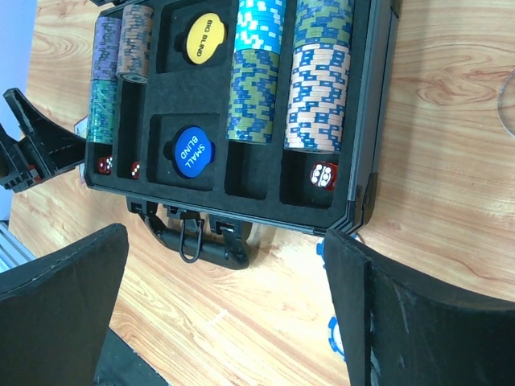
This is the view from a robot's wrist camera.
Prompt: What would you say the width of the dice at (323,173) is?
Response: 1.8 cm wide.

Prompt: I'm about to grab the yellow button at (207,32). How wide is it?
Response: roughly 4.5 cm

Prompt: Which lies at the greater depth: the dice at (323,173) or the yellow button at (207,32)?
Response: The yellow button is more distant.

